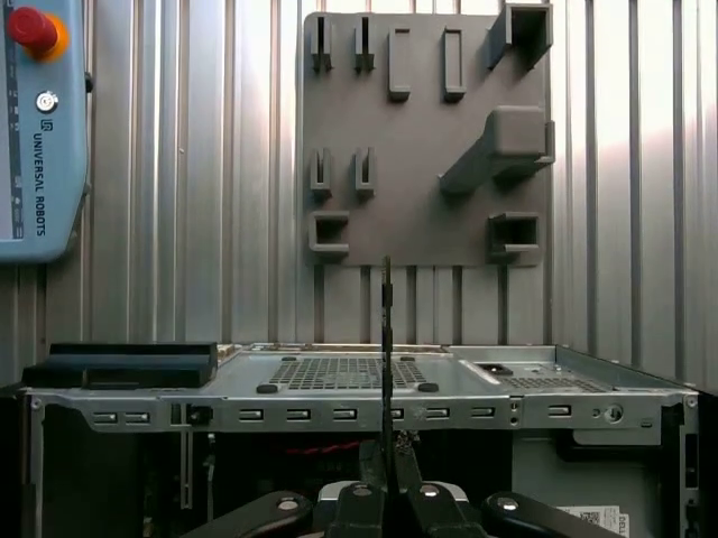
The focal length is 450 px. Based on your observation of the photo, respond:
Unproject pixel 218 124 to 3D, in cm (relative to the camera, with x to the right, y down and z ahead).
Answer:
(-11.9, -12.8, 37.7)

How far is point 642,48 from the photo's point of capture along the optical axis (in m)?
0.389

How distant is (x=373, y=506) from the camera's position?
0.109 metres

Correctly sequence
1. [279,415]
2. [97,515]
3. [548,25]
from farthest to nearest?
[548,25] > [97,515] > [279,415]

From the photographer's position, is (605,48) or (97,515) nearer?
(97,515)

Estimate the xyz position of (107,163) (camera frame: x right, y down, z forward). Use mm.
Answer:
(-213, -95, 375)

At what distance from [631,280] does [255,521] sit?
0.392 m

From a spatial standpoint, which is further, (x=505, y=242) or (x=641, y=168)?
(x=641, y=168)

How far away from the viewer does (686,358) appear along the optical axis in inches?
15.14

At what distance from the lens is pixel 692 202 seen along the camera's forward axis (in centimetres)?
38.7

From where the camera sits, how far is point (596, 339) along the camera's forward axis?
384mm

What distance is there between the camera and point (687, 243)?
38.7cm

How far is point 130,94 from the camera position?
14.79 inches

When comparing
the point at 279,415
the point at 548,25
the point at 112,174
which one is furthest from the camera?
the point at 112,174

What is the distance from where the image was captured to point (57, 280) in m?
0.372

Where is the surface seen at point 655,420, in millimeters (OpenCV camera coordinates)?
(146, 72, 215)

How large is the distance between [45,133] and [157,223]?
4.05 inches

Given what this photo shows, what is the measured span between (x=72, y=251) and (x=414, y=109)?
12.34 inches

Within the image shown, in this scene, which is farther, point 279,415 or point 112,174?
point 112,174

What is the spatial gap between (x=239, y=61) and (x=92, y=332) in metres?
0.263

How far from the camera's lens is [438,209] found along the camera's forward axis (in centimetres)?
37.6

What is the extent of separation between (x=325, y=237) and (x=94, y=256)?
0.648 feet

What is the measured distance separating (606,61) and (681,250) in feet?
0.589
